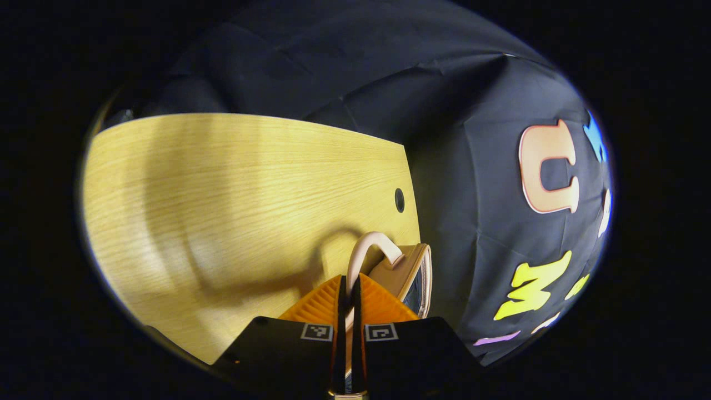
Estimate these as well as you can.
Query: Ranking the spot at (280, 111) and the spot at (265, 160) by distance from the camera, which comes out farther?
Result: The spot at (280, 111) is the farther one.
Query: Ranking the spot at (326, 241) and the spot at (211, 183) by distance from the camera, which comes out farther?
Result: The spot at (326, 241) is the farther one.
Query: Ranking the spot at (497, 224) and the spot at (398, 268) by distance from the camera, which comes out farther?
Result: The spot at (497, 224) is the farther one.
Query: Find the depth of the spot at (434, 128). Report lengths in millimeters. Roughly is fine.
Result: Maybe 371 mm.
